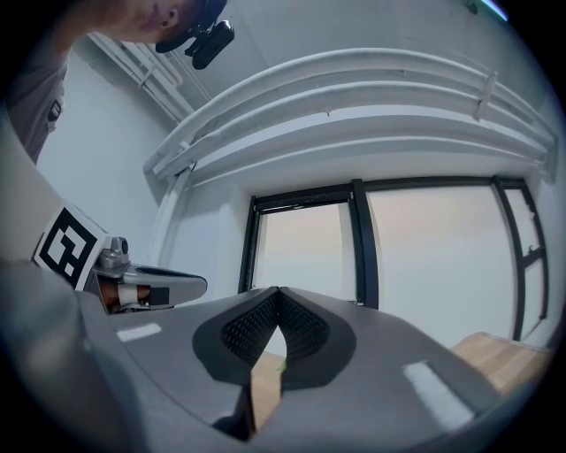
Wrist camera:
the spot at pixel <184, 278> observed depth (mm) ... 112
the spot at pixel <379, 217> vs the spot at pixel <292, 196> nearer ... spot at pixel <379, 217>
sensor-to-spot at pixel <317, 118> distance (mm) ... 756
